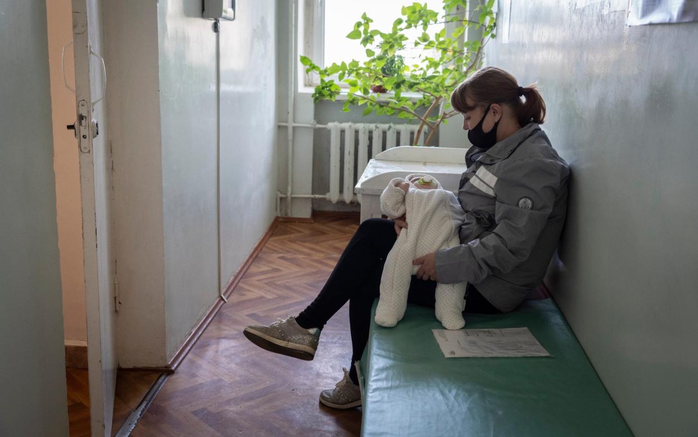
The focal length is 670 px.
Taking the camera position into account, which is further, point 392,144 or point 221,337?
point 392,144

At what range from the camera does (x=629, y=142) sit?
1.49 meters

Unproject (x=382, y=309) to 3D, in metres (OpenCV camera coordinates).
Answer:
(0.10, 0.27, 1.97)

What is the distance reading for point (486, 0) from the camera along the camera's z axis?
4.62 metres

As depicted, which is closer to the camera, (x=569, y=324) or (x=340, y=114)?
(x=569, y=324)

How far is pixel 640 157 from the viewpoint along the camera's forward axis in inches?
55.7

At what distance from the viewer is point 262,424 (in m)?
2.22

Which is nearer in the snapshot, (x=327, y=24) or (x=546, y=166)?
(x=546, y=166)

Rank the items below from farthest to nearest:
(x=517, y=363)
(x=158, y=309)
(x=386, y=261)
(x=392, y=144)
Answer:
(x=392, y=144) → (x=158, y=309) → (x=386, y=261) → (x=517, y=363)

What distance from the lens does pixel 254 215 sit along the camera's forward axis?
168 inches

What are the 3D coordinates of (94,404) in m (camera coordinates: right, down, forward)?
(-0.75, 0.55, 1.97)

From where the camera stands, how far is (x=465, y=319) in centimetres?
202

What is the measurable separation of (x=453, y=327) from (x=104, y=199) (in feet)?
4.12

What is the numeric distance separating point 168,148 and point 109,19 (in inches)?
19.0

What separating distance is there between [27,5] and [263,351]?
1671 mm

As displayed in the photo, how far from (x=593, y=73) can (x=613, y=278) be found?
61 cm

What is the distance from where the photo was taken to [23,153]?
1.57m

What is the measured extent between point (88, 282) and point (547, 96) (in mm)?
1689

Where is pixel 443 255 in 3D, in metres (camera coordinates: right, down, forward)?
(0.28, 0.11, 1.97)

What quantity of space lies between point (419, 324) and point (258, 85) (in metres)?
2.66

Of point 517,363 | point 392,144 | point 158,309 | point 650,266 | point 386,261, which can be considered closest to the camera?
point 650,266

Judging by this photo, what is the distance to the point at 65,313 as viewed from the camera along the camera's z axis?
2674 millimetres

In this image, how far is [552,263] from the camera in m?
2.20
